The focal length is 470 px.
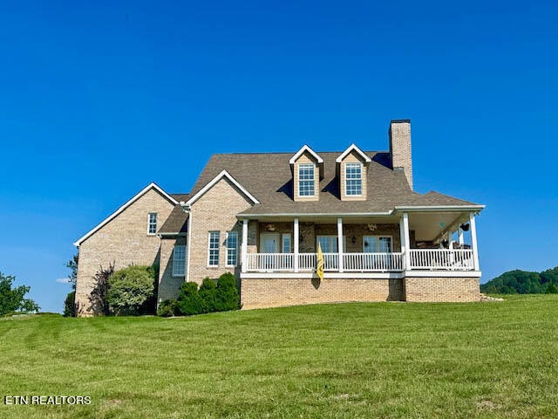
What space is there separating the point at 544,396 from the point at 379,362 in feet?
10.6

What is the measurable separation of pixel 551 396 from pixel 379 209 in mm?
15882

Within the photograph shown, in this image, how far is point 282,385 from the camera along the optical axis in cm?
791

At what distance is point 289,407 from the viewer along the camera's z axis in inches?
265

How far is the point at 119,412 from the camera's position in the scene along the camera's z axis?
7012 millimetres

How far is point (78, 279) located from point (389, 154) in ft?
65.2

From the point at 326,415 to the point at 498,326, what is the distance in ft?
28.2

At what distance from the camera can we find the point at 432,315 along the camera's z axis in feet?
51.1

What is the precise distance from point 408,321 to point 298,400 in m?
8.46

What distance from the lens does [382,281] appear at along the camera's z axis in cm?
2088

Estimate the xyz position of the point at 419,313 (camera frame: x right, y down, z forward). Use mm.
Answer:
(4812, 3561, 16062)

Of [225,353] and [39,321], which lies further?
[39,321]

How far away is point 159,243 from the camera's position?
28312 millimetres

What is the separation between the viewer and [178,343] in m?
13.2

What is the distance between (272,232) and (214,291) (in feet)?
14.2

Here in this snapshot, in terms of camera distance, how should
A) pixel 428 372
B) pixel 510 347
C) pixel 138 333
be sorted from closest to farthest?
1. pixel 428 372
2. pixel 510 347
3. pixel 138 333

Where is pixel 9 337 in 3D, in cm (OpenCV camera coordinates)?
(-989, 468, 1723)

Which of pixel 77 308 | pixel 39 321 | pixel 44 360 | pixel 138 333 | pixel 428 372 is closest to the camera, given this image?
pixel 428 372

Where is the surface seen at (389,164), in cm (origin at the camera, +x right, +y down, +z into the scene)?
(622, -253, 2652)

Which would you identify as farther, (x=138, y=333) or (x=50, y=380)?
(x=138, y=333)

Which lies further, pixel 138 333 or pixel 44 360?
pixel 138 333

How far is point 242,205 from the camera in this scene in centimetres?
2311

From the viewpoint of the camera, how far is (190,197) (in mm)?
25688
